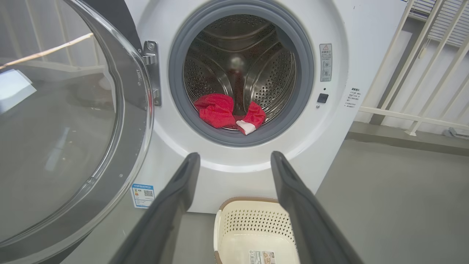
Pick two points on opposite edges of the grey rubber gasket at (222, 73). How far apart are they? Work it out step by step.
True size ≈ 33.3 cm
Edge pixels: (168, 73), (313, 73)
Size in pixels = 313 − 168 = 145 px
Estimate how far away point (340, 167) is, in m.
1.054
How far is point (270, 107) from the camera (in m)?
0.552
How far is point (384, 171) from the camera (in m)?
1.086
